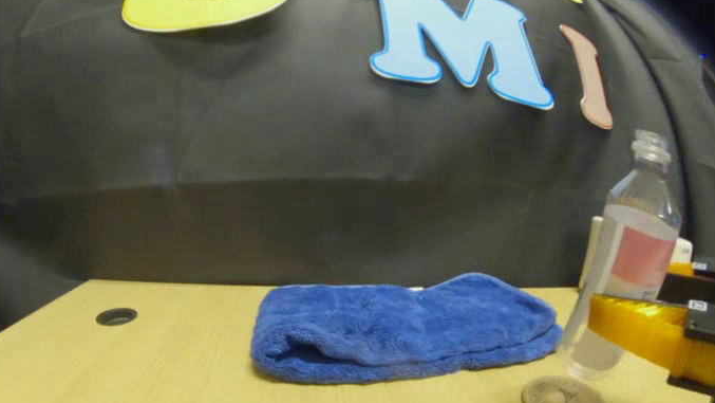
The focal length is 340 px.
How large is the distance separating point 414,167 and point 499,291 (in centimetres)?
25.3

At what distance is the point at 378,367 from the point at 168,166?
1.438 ft

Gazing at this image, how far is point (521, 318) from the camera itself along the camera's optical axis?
0.36m

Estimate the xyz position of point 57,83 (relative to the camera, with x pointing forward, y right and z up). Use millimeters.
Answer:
(391, -489, 288)

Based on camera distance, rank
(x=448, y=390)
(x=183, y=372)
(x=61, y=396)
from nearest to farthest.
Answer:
1. (x=61, y=396)
2. (x=183, y=372)
3. (x=448, y=390)

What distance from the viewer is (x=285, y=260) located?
1.694 ft

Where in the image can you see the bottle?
(627, 256)

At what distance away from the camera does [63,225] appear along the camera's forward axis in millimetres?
419

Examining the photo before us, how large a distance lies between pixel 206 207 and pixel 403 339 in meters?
0.36

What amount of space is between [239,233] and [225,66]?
12.39 inches

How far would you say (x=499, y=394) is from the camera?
25.6 centimetres

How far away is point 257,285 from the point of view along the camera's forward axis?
51.1cm

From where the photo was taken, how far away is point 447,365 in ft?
0.97

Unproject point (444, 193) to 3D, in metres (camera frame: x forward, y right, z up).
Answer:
(0.568, 0.148, 0.021)

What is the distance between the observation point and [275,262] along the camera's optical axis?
513 mm

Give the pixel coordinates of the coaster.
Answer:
[563,401]

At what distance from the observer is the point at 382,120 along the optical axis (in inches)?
21.25

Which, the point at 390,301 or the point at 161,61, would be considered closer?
the point at 390,301

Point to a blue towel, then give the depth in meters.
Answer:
(402, 330), 0.328 meters

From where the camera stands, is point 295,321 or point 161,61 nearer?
point 295,321
